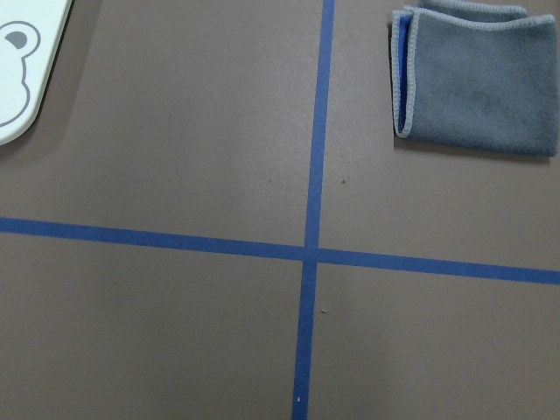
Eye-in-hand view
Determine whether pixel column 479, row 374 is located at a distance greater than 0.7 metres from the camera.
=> No
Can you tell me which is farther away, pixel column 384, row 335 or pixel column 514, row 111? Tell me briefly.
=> Pixel column 514, row 111, I'd say.
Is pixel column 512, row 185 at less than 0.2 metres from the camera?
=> No
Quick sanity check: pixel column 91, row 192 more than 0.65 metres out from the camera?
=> No
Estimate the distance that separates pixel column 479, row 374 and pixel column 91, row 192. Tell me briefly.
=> Looks like 0.290 metres.
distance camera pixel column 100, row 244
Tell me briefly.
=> It's about 0.272 metres away.
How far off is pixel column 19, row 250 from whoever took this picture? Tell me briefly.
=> It's roughly 0.267 metres from the lens.
